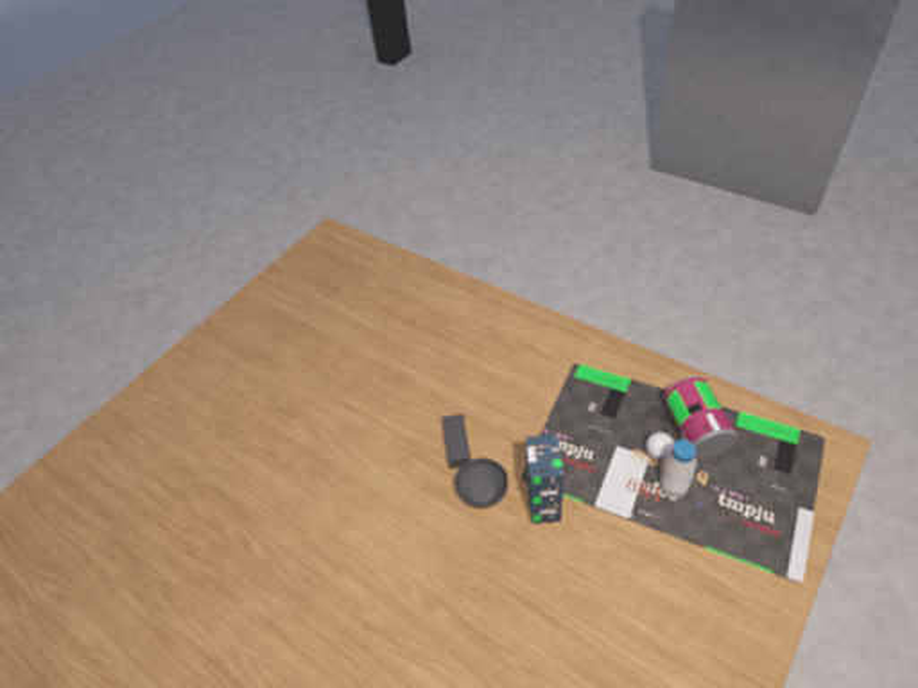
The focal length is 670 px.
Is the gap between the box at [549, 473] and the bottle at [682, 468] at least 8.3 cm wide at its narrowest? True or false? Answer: True
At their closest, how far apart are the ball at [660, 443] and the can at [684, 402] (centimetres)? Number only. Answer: 1.6
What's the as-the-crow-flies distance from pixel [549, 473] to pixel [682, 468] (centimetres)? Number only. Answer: 20.3
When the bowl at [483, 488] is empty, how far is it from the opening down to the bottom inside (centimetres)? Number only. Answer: 3.2
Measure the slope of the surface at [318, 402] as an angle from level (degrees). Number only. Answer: 0
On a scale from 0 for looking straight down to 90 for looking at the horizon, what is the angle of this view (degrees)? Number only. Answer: 41
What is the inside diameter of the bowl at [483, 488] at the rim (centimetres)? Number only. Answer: 7.9
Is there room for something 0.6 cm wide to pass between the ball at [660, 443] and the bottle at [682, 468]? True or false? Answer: True
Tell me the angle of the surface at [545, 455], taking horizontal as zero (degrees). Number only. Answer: 0
